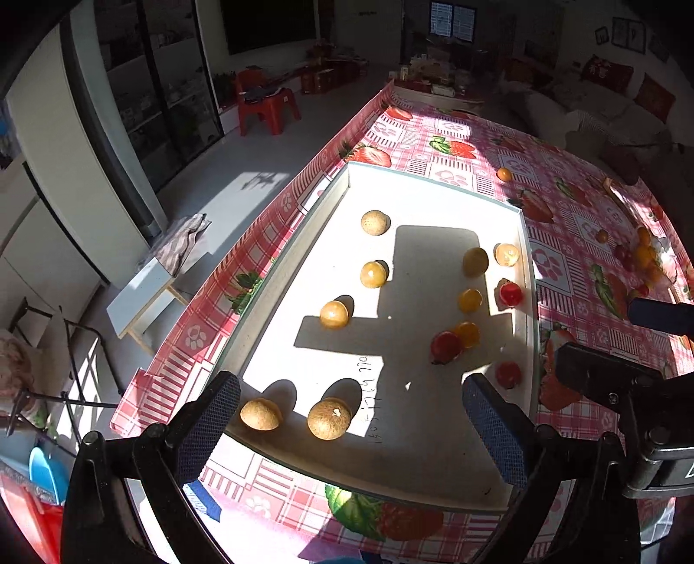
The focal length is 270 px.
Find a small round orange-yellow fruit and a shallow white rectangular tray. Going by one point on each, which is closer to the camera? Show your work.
Small round orange-yellow fruit: pixel (333, 314), depth ≈ 19.3 cm
Shallow white rectangular tray: pixel (410, 445), depth ≈ 15.4 cm
Depths: 15.4 < 19.3
Answer: shallow white rectangular tray
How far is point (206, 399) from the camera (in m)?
0.082
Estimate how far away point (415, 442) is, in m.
0.155
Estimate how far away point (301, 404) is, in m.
0.170
